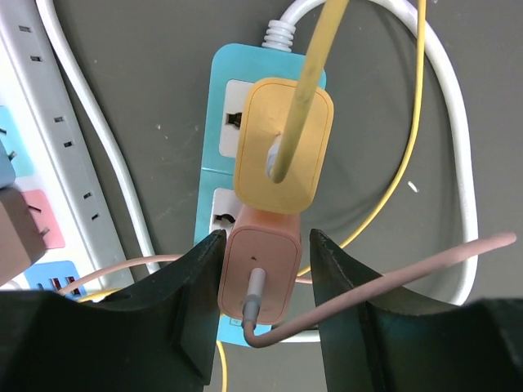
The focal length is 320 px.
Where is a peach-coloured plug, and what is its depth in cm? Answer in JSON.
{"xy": [264, 240], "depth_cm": 11.2}
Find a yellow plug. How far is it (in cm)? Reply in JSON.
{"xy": [265, 110], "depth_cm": 9.6}
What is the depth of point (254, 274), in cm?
11.5
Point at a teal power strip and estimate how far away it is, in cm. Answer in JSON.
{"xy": [237, 61], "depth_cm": 13.1}
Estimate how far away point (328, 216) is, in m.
0.18
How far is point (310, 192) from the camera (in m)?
0.10
